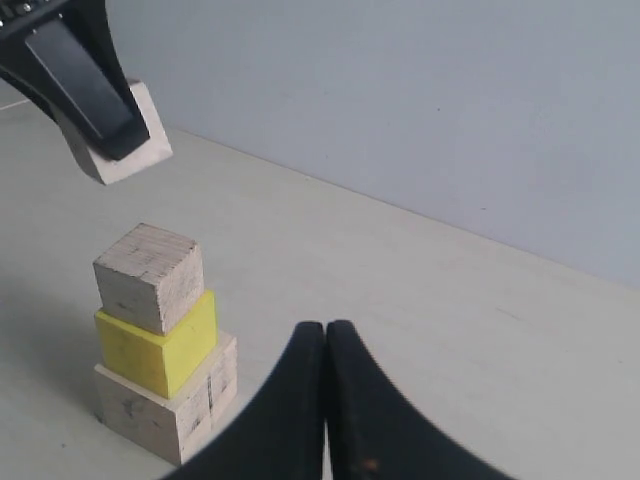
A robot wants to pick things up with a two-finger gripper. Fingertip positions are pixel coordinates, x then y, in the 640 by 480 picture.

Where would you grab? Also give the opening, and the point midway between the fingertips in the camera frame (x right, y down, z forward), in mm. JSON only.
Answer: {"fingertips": [[82, 289], [215, 269]], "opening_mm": 89, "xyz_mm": [-119, 42, 353]}

